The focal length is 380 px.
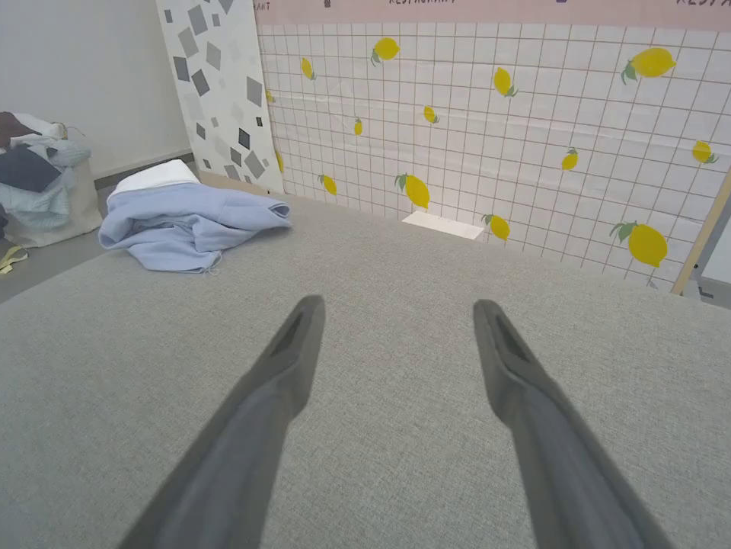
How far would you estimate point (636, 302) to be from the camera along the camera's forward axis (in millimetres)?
379

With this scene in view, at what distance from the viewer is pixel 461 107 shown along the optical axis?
903 mm

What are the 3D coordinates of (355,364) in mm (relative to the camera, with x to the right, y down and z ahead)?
(-7, 75, 313)

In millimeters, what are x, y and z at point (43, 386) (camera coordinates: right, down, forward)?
(-283, 99, 335)

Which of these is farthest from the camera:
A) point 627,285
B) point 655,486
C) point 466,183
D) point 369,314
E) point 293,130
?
point 293,130

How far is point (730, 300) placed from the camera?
2.930 feet

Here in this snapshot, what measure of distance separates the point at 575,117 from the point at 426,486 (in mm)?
822

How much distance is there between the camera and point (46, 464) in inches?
11.02

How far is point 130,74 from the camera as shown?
5.704 feet

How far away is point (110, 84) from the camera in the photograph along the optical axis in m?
1.693

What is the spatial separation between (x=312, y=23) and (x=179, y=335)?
3.303 feet

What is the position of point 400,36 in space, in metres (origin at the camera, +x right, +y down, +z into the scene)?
(0.088, -0.583, 0.907)

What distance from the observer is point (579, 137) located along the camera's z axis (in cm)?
78.3

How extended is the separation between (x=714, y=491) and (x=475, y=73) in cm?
87.4

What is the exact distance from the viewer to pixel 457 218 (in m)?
1.055

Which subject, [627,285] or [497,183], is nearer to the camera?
[627,285]

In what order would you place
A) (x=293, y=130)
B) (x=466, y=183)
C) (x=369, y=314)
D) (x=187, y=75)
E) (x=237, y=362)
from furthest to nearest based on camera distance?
(x=187, y=75), (x=293, y=130), (x=466, y=183), (x=369, y=314), (x=237, y=362)

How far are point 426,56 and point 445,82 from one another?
79 mm

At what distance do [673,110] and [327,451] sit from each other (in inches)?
33.64

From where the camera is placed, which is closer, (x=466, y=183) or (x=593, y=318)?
(x=593, y=318)

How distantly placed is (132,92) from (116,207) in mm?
1668

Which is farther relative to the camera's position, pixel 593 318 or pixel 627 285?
pixel 627 285

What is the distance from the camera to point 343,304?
0.378m
